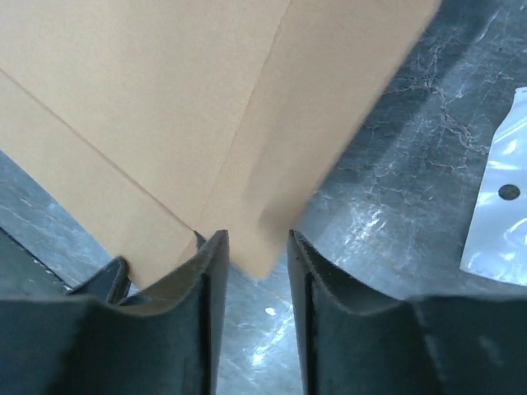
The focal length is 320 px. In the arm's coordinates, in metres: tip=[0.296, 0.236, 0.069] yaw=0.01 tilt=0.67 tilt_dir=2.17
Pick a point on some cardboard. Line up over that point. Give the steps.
Cardboard: at (246, 123)
Going straight down, the gripper lands at: (285, 208)
Error right in the image ≈ -0.027 m
Error up in the image ≈ 0.045 m
Image right, in the arm's axes = (cos(yaw), sin(yaw)) = (cos(0.01), sin(0.01)) = (1.000, 0.010)
Image up, in the arm's axes = (-sin(yaw), cos(yaw)) = (-0.010, 1.000)
Move = error right · image right + error up · image up = -0.027 · (1.000, 0.010) + 0.045 · (-0.010, 1.000) = (-0.027, 0.045) m
Goal = tip + move = (0.296, 0.236) + (-0.027, 0.045) = (0.269, 0.281) m
Length of the move = √((-0.027)² + 0.045²) = 0.052 m
Lined up before moving (within 0.02 m)? 0.052 ≥ 0.02, so no
